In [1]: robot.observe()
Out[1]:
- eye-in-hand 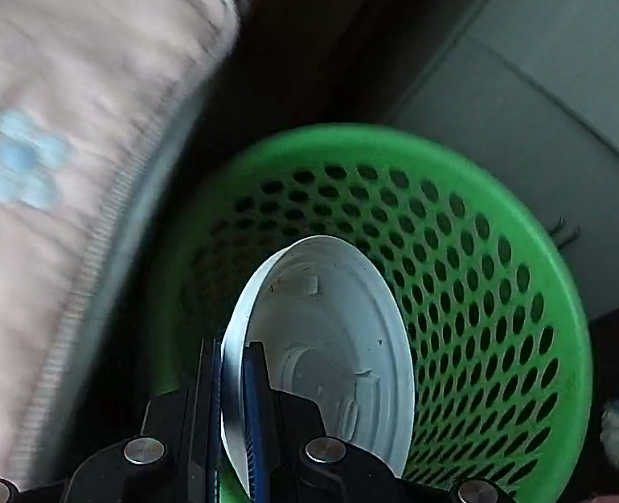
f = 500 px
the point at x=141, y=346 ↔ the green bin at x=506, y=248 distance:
25.5 cm.
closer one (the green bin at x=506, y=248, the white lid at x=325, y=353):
The white lid.
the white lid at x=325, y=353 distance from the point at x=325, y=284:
2.4 cm.
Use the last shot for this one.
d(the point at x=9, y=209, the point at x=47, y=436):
8.3 cm.
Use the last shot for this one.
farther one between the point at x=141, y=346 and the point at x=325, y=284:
The point at x=141, y=346.
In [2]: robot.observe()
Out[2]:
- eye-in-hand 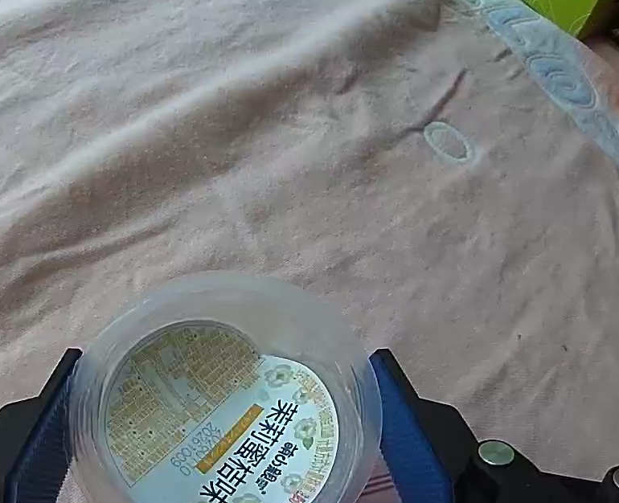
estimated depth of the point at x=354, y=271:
18.2 cm.
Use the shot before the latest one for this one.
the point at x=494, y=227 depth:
33.4 cm.
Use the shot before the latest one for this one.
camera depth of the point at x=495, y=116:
58.3 cm.
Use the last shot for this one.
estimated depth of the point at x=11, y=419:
8.0 cm.
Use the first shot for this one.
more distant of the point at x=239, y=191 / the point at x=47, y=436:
The point at x=239, y=191.
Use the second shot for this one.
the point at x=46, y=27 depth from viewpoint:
21.0 cm.
